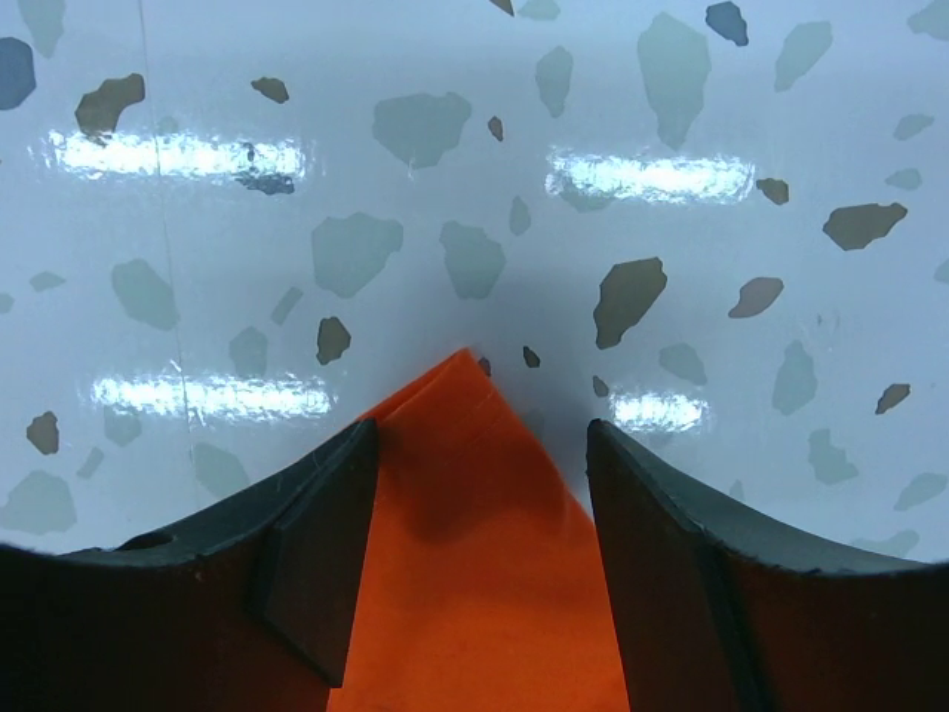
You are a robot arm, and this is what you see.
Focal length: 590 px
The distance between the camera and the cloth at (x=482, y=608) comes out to 16 centimeters.
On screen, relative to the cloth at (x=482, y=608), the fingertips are higher.
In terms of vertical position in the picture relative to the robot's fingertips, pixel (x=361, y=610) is further down.
